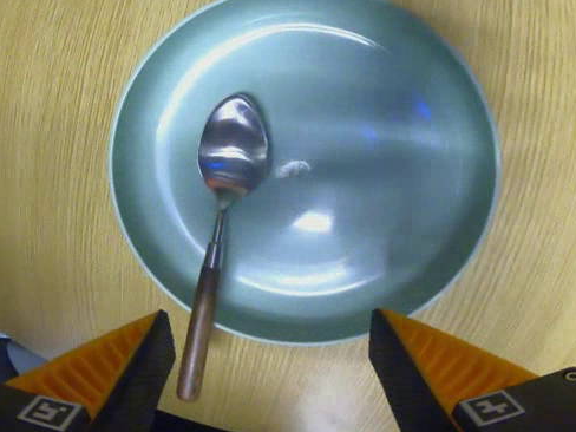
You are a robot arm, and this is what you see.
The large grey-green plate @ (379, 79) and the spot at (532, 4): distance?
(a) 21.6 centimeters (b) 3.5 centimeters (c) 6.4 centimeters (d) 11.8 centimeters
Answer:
d
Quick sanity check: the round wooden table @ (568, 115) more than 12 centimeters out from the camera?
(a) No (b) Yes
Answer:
b
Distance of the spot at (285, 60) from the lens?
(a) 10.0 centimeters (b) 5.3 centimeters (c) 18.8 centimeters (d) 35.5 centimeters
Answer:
c
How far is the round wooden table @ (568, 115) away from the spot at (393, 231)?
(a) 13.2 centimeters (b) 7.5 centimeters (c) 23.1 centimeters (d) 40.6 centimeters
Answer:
a
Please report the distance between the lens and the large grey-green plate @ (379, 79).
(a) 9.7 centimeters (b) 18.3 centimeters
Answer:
b
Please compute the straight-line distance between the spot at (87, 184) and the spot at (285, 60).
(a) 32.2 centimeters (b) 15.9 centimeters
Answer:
b
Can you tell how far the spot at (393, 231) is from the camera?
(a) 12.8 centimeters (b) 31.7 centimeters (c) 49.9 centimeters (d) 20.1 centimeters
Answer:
d
